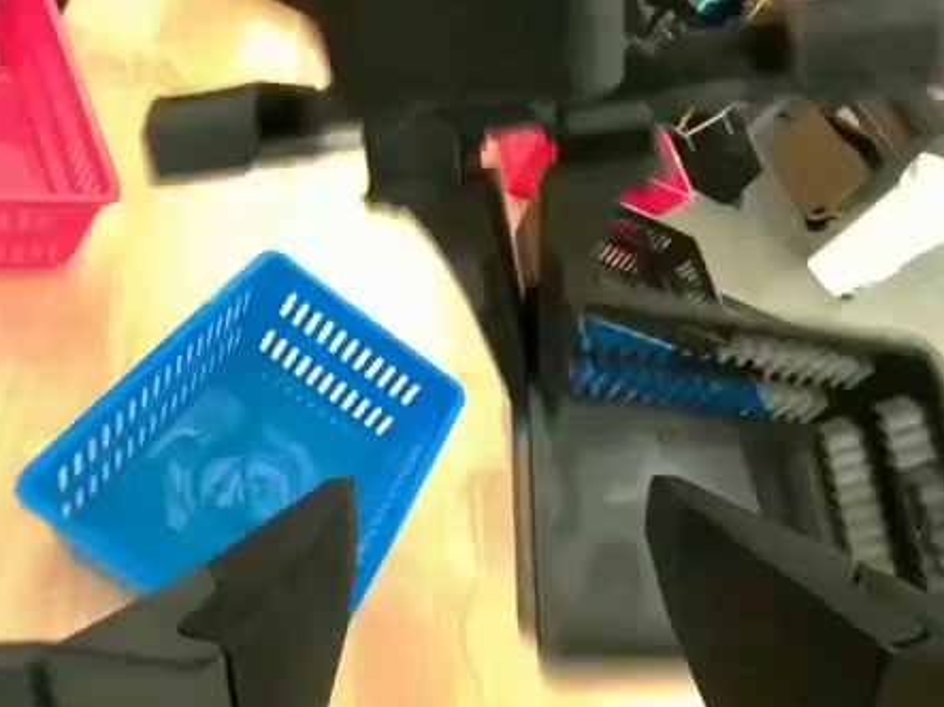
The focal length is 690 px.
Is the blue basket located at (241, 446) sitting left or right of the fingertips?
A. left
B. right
A.
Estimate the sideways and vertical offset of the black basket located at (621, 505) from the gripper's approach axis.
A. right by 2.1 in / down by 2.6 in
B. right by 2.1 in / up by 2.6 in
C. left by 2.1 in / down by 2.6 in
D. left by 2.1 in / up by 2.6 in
A.
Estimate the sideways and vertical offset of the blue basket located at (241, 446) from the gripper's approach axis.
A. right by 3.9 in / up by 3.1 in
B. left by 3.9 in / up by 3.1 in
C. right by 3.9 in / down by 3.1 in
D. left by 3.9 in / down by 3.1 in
D.
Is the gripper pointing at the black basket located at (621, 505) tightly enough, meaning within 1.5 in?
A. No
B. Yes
A.
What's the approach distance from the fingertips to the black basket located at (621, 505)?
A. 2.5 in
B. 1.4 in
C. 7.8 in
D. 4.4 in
D.
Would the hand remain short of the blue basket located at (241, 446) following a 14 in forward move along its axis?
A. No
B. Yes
A.
